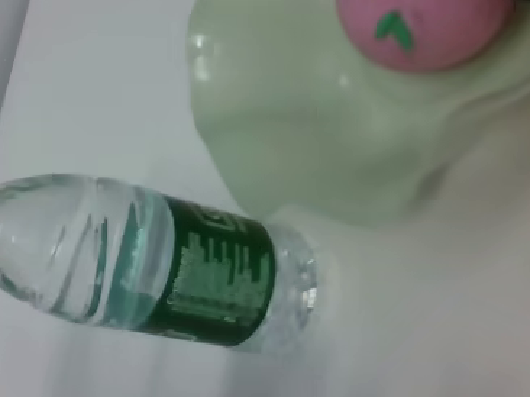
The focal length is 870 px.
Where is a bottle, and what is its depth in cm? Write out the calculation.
Pixel: (148, 264)
Edge pixels: (96, 325), (118, 182)
Size in pixels = sqrt((118 - 96)^2 + (325 - 182)^2) = 145 px
Actual size: about 5.7 cm
Depth = focal length * actual size / size in pixels = 870 * 5.7 / 145 = 34.2 cm
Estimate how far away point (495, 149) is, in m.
0.33
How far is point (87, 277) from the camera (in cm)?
33.5
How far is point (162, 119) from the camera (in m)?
0.55
